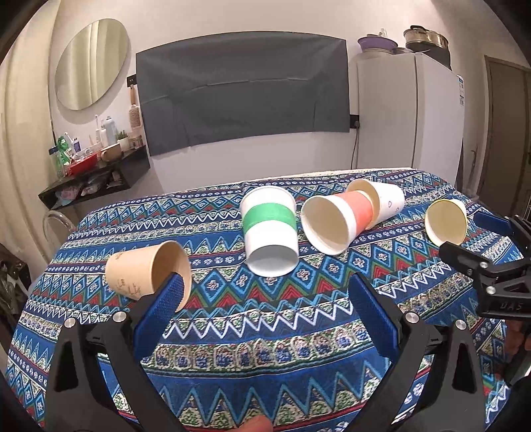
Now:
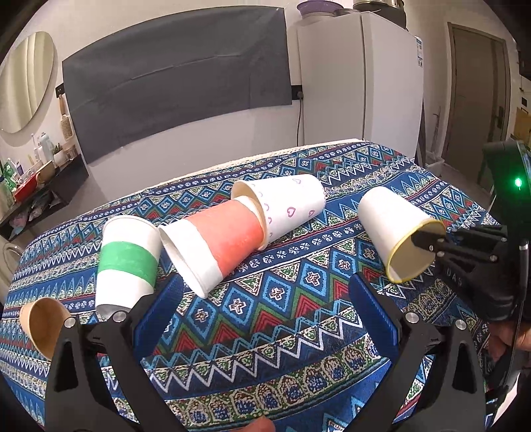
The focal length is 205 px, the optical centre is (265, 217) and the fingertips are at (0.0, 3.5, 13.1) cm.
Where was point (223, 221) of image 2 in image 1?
[357, 201]
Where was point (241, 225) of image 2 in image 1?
[365, 207]
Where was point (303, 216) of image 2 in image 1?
[393, 210]
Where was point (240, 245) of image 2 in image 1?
[364, 220]
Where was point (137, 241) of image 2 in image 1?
[289, 207]
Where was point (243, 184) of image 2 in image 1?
[361, 182]
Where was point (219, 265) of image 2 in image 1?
[357, 228]
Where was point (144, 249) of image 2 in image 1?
[294, 214]
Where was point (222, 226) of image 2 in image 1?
[357, 204]
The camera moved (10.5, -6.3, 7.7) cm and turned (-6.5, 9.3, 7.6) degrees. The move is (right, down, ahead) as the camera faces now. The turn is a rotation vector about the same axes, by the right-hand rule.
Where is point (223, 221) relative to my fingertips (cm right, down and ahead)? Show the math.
In image 1: (357, 201)
Lens distortion: too large to triangulate
Depth by eye: about 17.1 cm
Right of the camera = (x - centre x) * depth / focal length = (223 - 265) * 17.1 / 205 = -3.5 cm
Down from the camera = (y - centre y) * depth / focal length = (221 - 217) * 17.1 / 205 = 0.3 cm
Offset = (right, down, depth) - fingertips = (-3.5, 0.3, 17.1) - (0.0, 3.5, 13.1) = (-3.5, -3.2, 4.0) cm
Between the fingers? no
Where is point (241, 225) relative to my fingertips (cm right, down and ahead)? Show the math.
In image 1: (365, 207)
Lens distortion: too large to triangulate
Depth by eye: about 17.7 cm
Right of the camera = (x - centre x) * depth / focal length = (241 - 265) * 17.7 / 205 = -2.1 cm
Down from the camera = (y - centre y) * depth / focal length = (225 - 217) * 17.7 / 205 = 0.7 cm
Offset = (right, down, depth) - fingertips = (-2.1, 0.7, 17.7) - (0.0, 3.5, 13.1) = (-2.1, -2.8, 4.6) cm
Between the fingers? no
